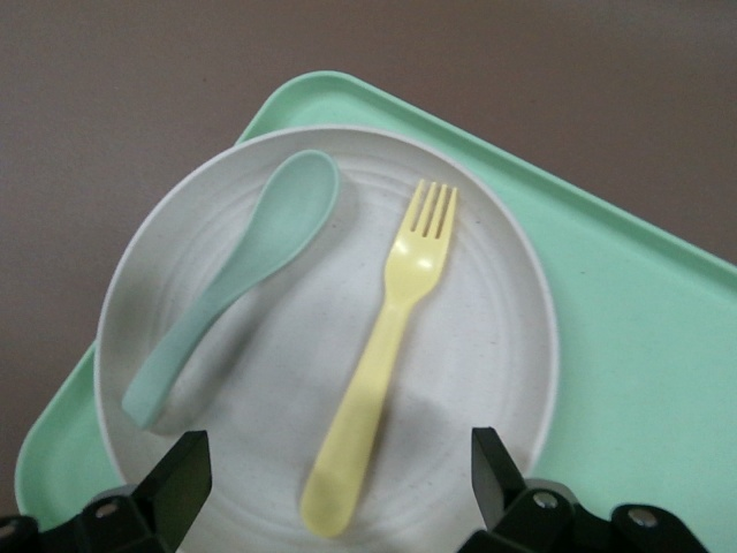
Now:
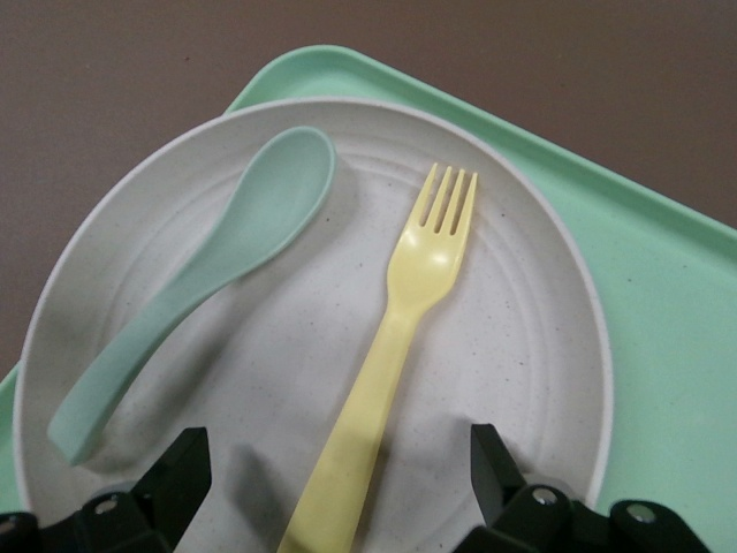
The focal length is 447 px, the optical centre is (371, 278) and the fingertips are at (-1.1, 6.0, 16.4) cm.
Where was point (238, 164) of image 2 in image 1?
[257, 180]
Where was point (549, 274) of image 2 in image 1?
[514, 272]
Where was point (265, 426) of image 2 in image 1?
[290, 396]
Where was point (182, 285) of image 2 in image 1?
[219, 286]
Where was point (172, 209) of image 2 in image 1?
[203, 220]
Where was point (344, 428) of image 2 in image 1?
[352, 397]
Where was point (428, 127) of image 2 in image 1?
[416, 150]
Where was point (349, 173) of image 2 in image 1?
[351, 186]
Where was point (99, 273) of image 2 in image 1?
[148, 276]
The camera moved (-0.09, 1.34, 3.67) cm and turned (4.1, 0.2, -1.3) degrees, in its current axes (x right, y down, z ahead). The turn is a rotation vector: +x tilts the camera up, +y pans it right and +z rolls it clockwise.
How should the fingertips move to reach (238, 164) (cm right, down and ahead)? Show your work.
Match in image 1: (257, 180)
Lens distortion: small
Corrected for the turn = (257, 180) rotated by (-4.1, -0.2, 1.3) degrees = (259, 210)
Parallax in y = 210 - 164 = 46 px
Pixels from centre = 210 - 278 = -68 px
Depth = (focal length * move down - pixels from centre * move ahead) / parallax = (447 * 1.34 - (-68) * 3.67) / 46 = (598.98 - (-249.56)) / 46 = 848.54 / 46 = 18.4 cm
Right of the camera = (x - centre x) * depth / focal length = (238 - 371) * 18.4 / 447 = -5.5 cm
Down from the camera = (y - centre y) * depth / focal length = (164 - 278) * 18.4 / 447 = -4.7 cm
Offset = (right, down, depth) - fingertips = (-5.5, -4.7, 18.4) - (-1.1, 6.0, 16.4) = (-4.4, -10.7, 2.0) cm
Would the fingertips close on that exact spot? no
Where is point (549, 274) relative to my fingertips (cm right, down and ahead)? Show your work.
Match in image 1: (514, 272)
Lens distortion: small
Corrected for the turn = (514, 272) rotated by (-4.1, -0.2, 1.3) degrees = (512, 307)
Parallax in x = 512 - 549 = -37 px
Pixels from centre = 512 - 371 = 141 px
Depth = (focal length * move right - pixels from centre * move ahead) / parallax = (447 * (-0.09) - 141 * 3.67) / (-37) = (-40.23 - 517.47) / (-37) = -557.7 / (-37) = 15.1 cm
Right of the camera = (x - centre x) * depth / focal length = (549 - 371) * 15.1 / 447 = 6.0 cm
Down from the camera = (y - centre y) * depth / focal length = (274 - 278) * 15.1 / 447 = -0.1 cm
Offset = (right, down, depth) - fingertips = (6.0, -0.1, 15.1) - (-1.1, 6.0, 16.4) = (7.1, -6.1, -1.3) cm
Would the fingertips close on that exact spot? no
